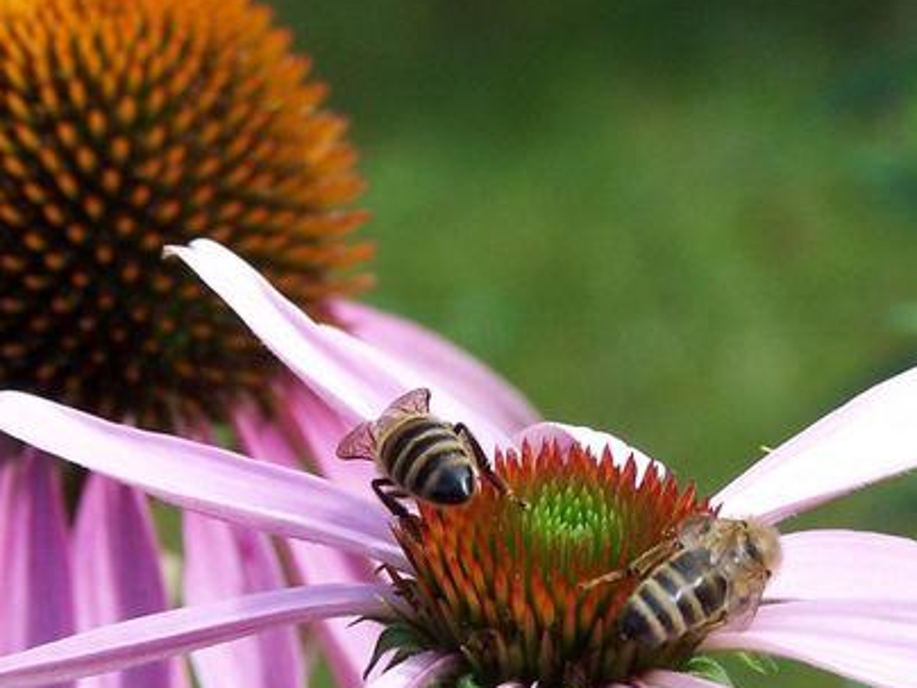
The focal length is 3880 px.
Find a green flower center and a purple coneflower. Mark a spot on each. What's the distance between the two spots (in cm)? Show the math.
Green flower center: at (545, 568), depth ≈ 25.1 cm
Purple coneflower: at (620, 684), depth ≈ 24.8 cm
Gap in the image plane ≈ 0.9 cm
Depth gap = 25.1 − 24.8 = 0.3 cm
Distance = √(gap in the image plane² + depth gap²) = √(0.9² + 0.3²) = 0.9 cm
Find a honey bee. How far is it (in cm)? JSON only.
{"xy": [700, 580], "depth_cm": 24.6}
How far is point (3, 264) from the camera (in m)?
0.327
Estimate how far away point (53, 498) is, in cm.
31.5
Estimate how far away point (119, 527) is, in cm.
31.1
